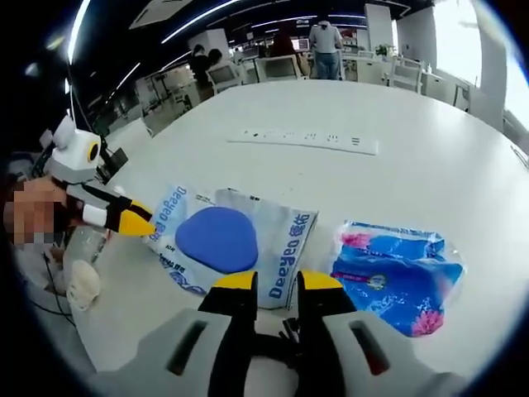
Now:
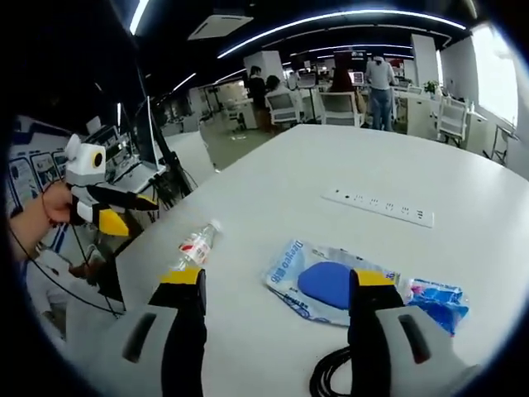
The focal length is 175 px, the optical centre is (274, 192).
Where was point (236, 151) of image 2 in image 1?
hidden
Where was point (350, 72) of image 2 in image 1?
[294, 39]
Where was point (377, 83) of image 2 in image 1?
[322, 47]
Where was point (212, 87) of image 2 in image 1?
[158, 74]
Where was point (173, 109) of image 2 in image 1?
[123, 104]
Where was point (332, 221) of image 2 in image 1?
[232, 161]
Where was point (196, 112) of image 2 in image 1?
[144, 102]
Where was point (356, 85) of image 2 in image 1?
[301, 51]
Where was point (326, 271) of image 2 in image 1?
[210, 220]
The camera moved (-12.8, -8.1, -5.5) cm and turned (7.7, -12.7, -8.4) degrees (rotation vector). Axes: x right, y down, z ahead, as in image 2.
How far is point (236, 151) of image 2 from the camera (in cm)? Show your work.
In image 1: hidden, so can't triangulate
Depth ≈ 309.4 cm
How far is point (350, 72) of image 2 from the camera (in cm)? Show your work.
In image 1: (294, 39)
Lens distortion: too large to triangulate
Depth ≈ 236.1 cm
